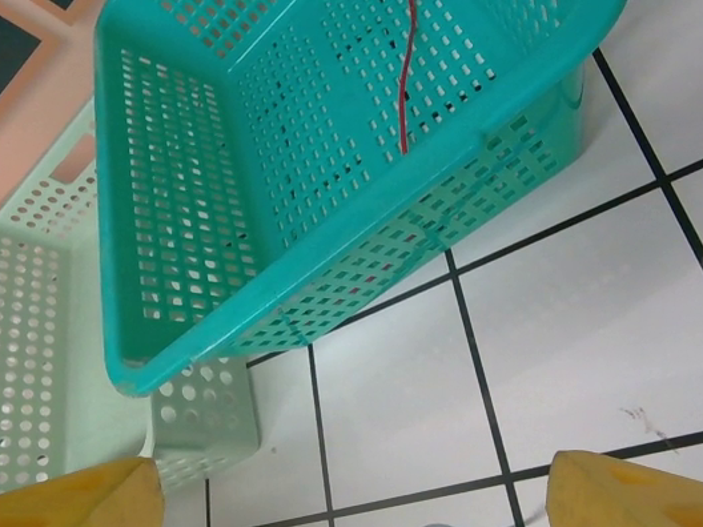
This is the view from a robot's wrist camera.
(1) how far apart the spot at pixel [21, 244] and the spot at pixel [199, 289]
Use millimeters.
Solution: The actual distance between the spot at pixel [21, 244] and the spot at pixel [199, 289] is close to 341 mm.
(2) Camera distance of the spot at pixel [300, 487], in millimeters?
Solution: Seen from the camera, the spot at pixel [300, 487] lies at a depth of 286 mm.
(3) How distant is the spot at pixel [144, 489] from the spot at pixel [627, 160], in millimeters?
Solution: The real-world distance between the spot at pixel [627, 160] and the spot at pixel [144, 489] is approximately 231 mm.
(4) From the camera, how far is the spot at pixel [199, 289], in millimeters?
Solution: The spot at pixel [199, 289] is at a depth of 304 mm.
